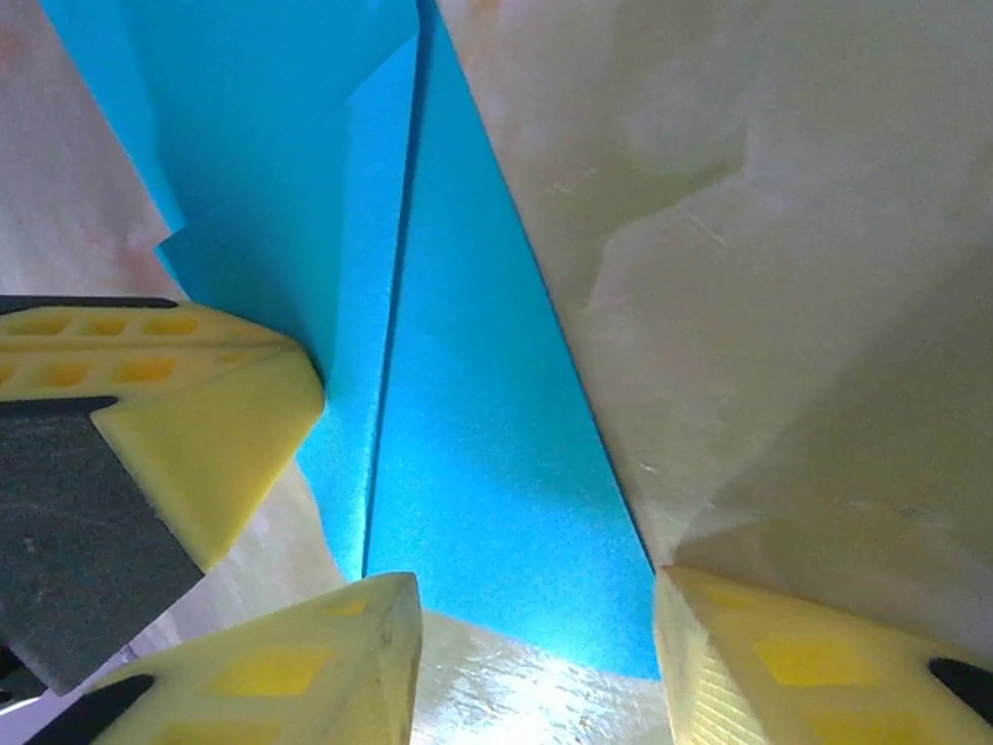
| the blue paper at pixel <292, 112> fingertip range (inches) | 3 |
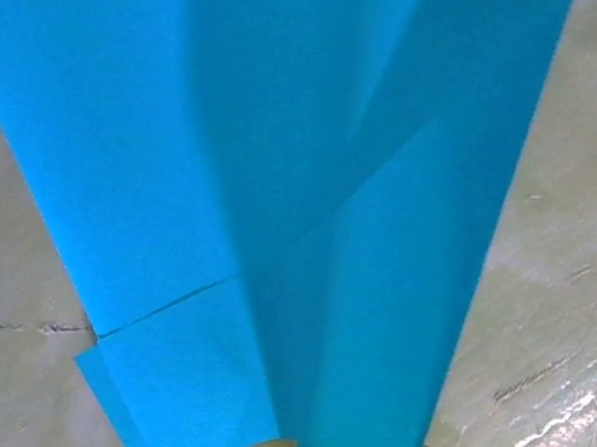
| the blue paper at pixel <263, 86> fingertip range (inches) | 2 |
